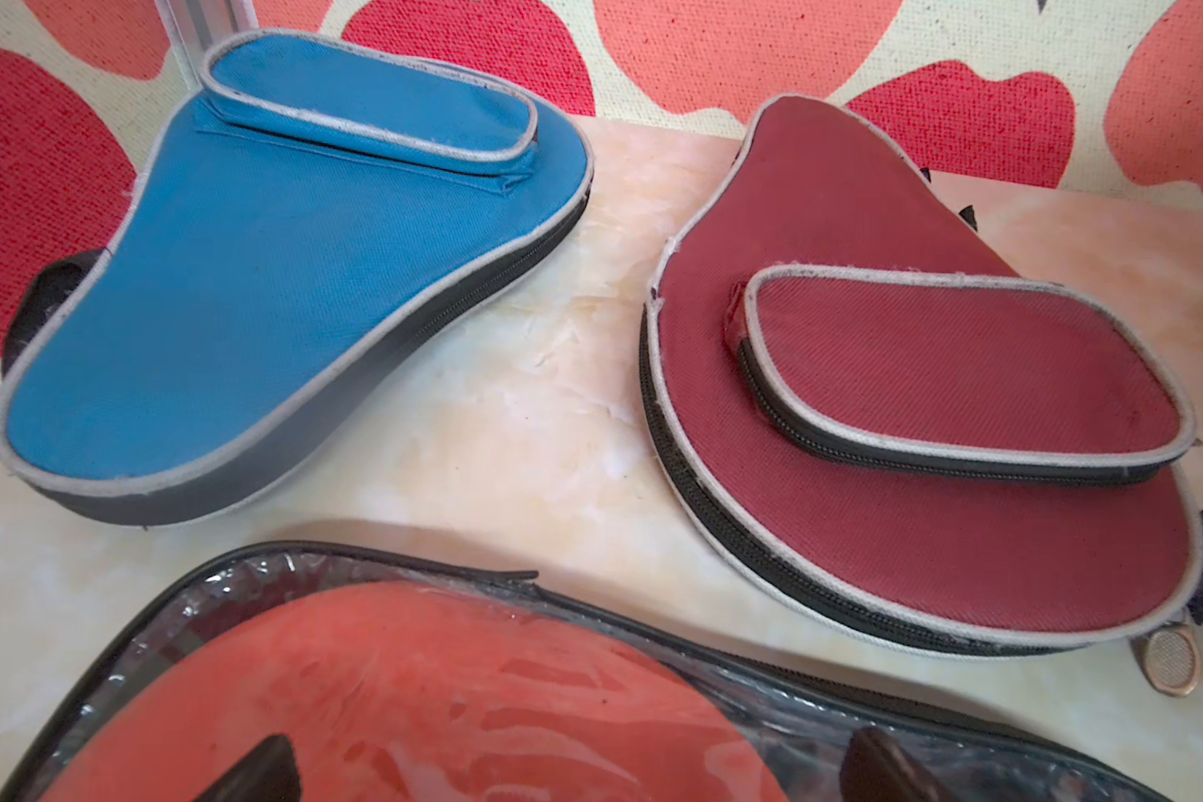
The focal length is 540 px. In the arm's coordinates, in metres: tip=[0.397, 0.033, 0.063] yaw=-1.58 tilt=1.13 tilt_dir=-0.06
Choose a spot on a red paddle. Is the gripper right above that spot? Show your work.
Red paddle: pixel (468, 773)
Where the gripper would land: (552, 781)
Offset right in the image ≈ -0.018 m
Offset up in the image ≈ 0.002 m
Image right, in the arm's axes = (cos(yaw), sin(yaw)) = (cos(-1.58), sin(-1.58)) = (-0.009, -1.000)
Image up, in the arm's axes = (-sin(yaw), cos(yaw)) = (1.000, -0.009)
Move = offset right * image right + offset up * image up = -0.018 * (-0.009, -1.000) + 0.002 * (1.000, -0.009) = (0.002, 0.018) m
Target = tip + move = (0.397, 0.033) + (0.002, 0.018) = (0.399, 0.051) m
Length of the move = sqrt(0.002^2 + 0.018^2) = 0.018 m
Lined up (within 0.02 m)? 0.018 < 0.02, so yes
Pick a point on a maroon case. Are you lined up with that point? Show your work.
Maroon case: pixel (911, 413)
Where the gripper would land: (552, 781)
Offset right in the image ≈ 0.107 m
Offset up in the image ≈ 0.090 m
Image right, in the arm's axes = (cos(yaw), sin(yaw)) = (cos(-1.58), sin(-1.58)) = (-0.009, -1.000)
Image up, in the arm's axes = (-sin(yaw), cos(yaw)) = (1.000, -0.009)
Move = offset right * image right + offset up * image up = 0.107 * (-0.009, -1.000) + 0.090 * (1.000, -0.009) = (0.089, -0.108) m
Target = tip + move = (0.397, 0.033) + (0.089, -0.108) = (0.486, -0.075) m
Length of the move = sqrt(0.089^2 + (-0.108)^2) = 0.140 m
Lined up (within 0.02 m)? 0.140 >= 0.02, so no
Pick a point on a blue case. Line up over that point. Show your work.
Blue case: pixel (287, 272)
Where the gripper would land: (552, 781)
Offset right in the image ≈ -0.094 m
Offset up in the image ≈ 0.144 m
Image right, in the arm's axes = (cos(yaw), sin(yaw)) = (cos(-1.58), sin(-1.58)) = (-0.009, -1.000)
Image up, in the arm's axes = (-sin(yaw), cos(yaw)) = (1.000, -0.009)
Move = offset right * image right + offset up * image up = -0.094 * (-0.009, -1.000) + 0.144 * (1.000, -0.009) = (0.145, 0.093) m
Target = tip + move = (0.397, 0.033) + (0.145, 0.093) = (0.542, 0.126) m
Length of the move = sqrt(0.145^2 + 0.093^2) = 0.172 m
Already lined up (within 0.02 m)? 0.172 >= 0.02, so no
